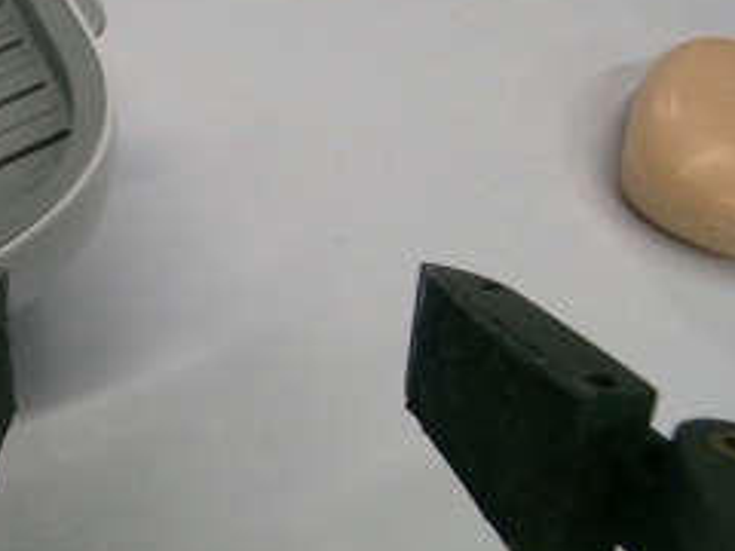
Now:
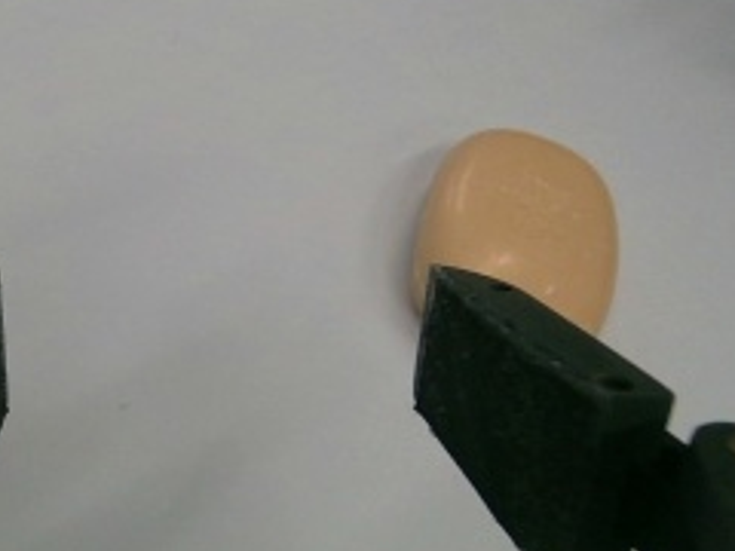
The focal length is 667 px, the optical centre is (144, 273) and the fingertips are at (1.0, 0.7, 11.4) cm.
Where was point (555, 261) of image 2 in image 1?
out of view
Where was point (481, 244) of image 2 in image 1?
[700, 143]
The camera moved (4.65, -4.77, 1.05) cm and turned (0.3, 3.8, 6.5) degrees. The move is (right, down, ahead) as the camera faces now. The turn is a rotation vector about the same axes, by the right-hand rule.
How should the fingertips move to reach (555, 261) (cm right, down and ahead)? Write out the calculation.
Same point in image 1: out of view, so can't triangulate
Depth by eye ≈ 18.7 cm
Right of the camera = (x − centre x) × depth / focal length = (555 − 144) × 18.7 / 667 = 11.5 cm
Down from the camera = (y − centre y) × depth / focal length = (261 − 273) × 18.7 / 667 = -0.3 cm
Offset = (right, down, depth) − fingertips = (11.5, -0.3, 18.7) − (1.0, 0.7, 11.4) = (10.5, -1.0, 7.3) cm
Is that point where the fingertips would close? no
